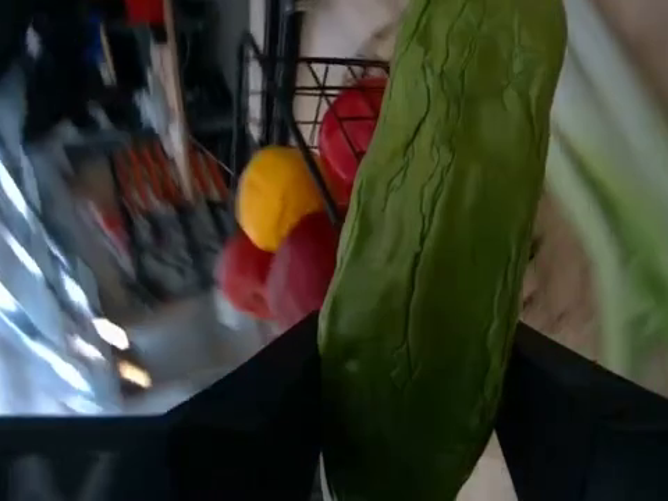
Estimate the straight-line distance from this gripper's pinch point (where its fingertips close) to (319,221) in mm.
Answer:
132

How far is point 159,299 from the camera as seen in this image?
439.6 centimetres

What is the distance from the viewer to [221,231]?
4510 millimetres

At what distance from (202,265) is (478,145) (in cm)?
458.8

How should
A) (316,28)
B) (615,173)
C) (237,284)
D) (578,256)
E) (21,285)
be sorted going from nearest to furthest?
(615,173), (578,256), (237,284), (316,28), (21,285)

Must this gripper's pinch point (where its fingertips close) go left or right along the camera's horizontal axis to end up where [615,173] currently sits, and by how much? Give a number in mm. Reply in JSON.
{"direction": "right", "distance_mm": 104}

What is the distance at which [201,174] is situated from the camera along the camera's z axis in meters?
4.325

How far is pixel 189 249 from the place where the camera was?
4407 mm

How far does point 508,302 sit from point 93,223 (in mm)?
4540

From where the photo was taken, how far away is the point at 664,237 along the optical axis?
0.177 m

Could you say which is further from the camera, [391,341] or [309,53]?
[309,53]

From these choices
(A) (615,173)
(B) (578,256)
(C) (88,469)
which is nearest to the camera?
(C) (88,469)

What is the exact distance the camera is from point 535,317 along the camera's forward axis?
28.5cm

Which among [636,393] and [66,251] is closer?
[636,393]

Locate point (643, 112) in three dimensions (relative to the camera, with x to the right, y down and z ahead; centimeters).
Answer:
(12.9, -5.8, 17.8)

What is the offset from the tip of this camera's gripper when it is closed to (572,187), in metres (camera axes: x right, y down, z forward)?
(0.096, -0.051, 0.101)

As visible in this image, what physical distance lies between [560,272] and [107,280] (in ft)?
14.775

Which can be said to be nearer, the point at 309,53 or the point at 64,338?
the point at 309,53

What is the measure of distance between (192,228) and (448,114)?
14.842 feet

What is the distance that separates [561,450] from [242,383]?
50 mm

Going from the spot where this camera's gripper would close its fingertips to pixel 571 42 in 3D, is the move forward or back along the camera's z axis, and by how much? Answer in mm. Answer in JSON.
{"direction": "forward", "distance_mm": 84}

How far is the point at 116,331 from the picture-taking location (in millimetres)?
4300

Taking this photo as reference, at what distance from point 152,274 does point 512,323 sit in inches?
180.71

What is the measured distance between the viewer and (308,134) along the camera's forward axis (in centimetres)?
59.2

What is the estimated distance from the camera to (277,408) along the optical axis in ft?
0.203

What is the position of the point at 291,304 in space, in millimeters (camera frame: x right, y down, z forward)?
(-21, 27, 227)

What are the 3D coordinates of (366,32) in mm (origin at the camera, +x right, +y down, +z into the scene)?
(30, -197, 407)
